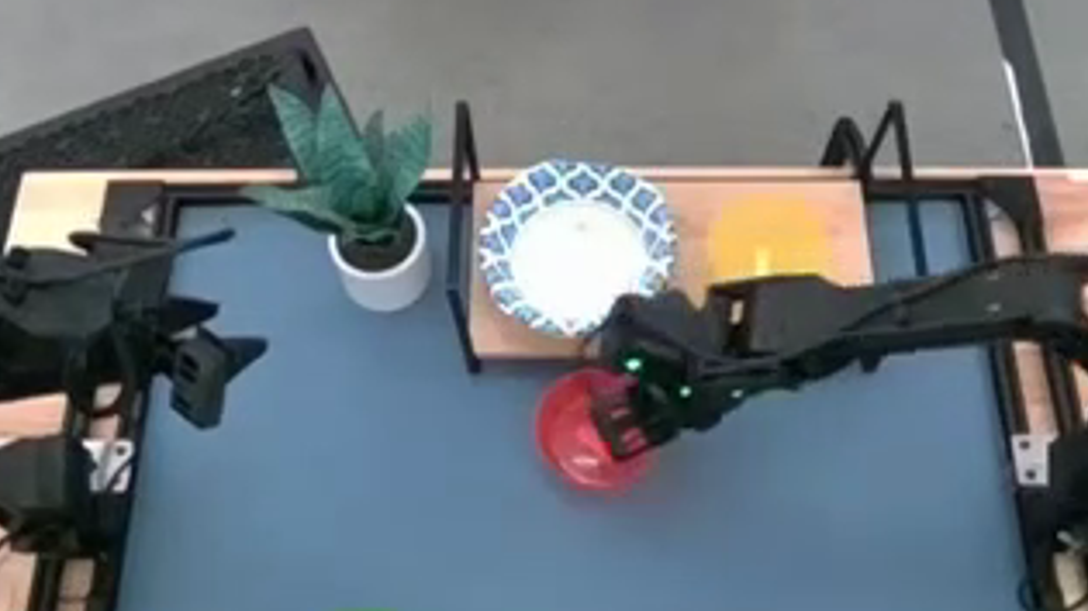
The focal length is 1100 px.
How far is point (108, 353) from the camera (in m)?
0.75
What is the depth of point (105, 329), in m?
0.74
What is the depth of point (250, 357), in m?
0.83
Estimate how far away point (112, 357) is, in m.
0.75
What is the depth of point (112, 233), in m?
0.76
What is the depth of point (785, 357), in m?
0.77
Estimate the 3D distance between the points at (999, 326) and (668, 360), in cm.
23.5
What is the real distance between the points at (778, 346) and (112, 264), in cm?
46.1
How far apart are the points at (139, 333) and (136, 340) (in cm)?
0.9
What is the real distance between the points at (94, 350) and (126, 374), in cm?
3.3
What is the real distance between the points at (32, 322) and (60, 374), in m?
0.09
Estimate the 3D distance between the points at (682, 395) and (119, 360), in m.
0.43
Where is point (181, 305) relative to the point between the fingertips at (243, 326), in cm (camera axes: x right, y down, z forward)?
-4.5, -1.6, -1.2
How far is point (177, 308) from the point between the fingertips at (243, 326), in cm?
5.1
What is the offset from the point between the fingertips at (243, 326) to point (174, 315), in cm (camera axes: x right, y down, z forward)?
-5.0, -0.8, -1.2
